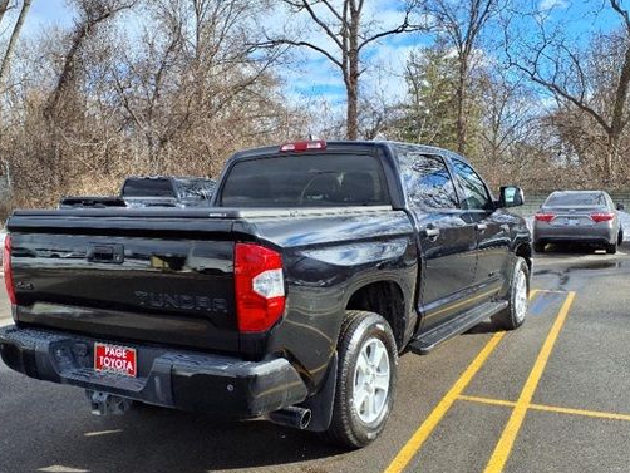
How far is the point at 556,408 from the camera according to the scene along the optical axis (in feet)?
14.7

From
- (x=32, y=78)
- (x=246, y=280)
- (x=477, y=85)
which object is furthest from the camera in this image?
(x=477, y=85)

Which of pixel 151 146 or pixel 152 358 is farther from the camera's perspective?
pixel 151 146

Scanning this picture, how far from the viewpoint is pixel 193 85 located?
24.4 m

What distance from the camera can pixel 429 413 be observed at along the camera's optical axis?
438 centimetres

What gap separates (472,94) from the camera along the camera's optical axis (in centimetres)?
3221

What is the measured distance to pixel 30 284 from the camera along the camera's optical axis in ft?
12.1

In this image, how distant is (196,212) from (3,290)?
840 cm

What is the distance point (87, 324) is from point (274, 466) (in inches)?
54.3

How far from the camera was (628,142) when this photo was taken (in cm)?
3050

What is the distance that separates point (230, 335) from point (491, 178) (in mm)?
27200

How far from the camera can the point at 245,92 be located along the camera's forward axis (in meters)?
28.2

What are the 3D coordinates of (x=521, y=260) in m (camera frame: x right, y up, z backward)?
(2.35, -0.27, -7.00)

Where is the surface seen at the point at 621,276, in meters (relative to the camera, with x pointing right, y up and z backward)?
(5.53, -0.73, -11.08)

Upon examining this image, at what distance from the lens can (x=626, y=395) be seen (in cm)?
472

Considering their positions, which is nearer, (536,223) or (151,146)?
(536,223)

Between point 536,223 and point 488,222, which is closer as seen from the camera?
point 488,222

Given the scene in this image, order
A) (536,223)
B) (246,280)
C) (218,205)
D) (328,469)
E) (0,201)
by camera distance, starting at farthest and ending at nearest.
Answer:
(0,201), (536,223), (218,205), (328,469), (246,280)

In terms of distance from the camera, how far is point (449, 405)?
4532mm

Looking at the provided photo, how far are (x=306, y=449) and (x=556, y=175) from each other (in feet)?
86.7

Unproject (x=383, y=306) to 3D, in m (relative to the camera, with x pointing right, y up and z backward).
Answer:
(0.47, -0.49, -4.21)

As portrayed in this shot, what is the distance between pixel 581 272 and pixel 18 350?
35.0ft

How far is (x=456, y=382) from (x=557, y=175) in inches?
977
